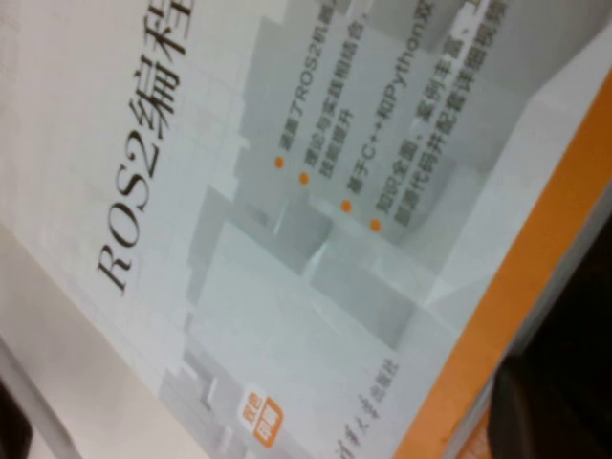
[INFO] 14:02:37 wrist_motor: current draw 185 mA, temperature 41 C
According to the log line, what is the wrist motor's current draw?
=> 185 mA
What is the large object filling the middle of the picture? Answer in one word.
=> Book
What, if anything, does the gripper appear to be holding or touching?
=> It seems to be touching the edge of a book at the lower right.
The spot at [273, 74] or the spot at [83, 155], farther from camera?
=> spot at [83, 155]
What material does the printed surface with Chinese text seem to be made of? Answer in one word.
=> Paper
